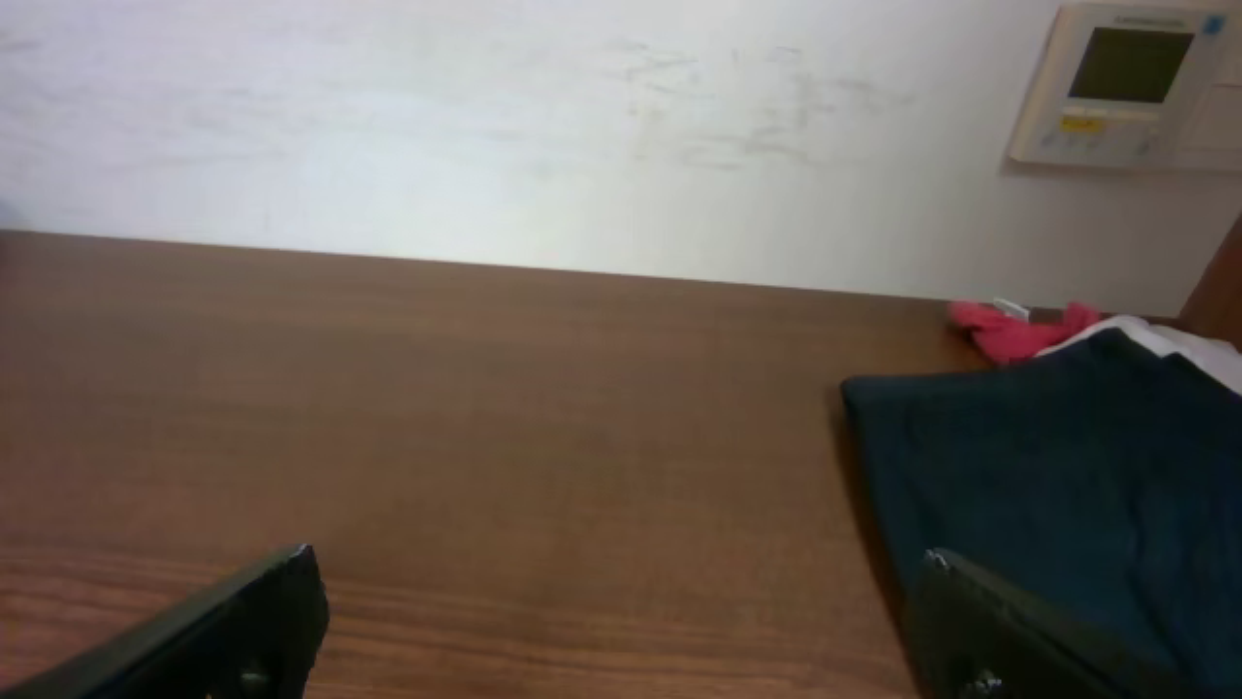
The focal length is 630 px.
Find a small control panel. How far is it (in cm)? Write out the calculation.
Pixel: (1124, 78)
Endpoints: (1037, 81), (1202, 91)
Size in pixels = sqrt((1202 - 1037)^2 + (91 - 81)^2) = 165 px
Physical size ≈ 14.0 cm
Depth = focal length * physical size / size in pixels = 630 * 14.0 / 165 = 53.5 cm
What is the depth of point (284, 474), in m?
0.35
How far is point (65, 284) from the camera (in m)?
0.53
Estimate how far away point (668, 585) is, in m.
0.30
